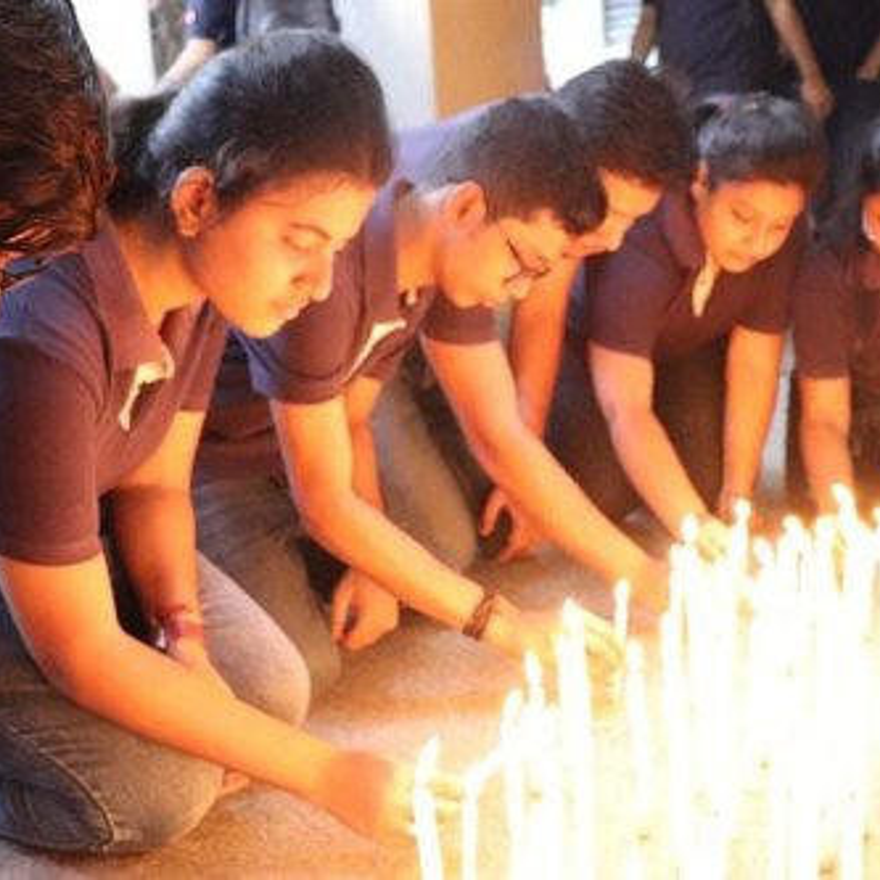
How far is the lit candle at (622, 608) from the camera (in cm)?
175.8
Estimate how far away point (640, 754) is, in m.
1.624
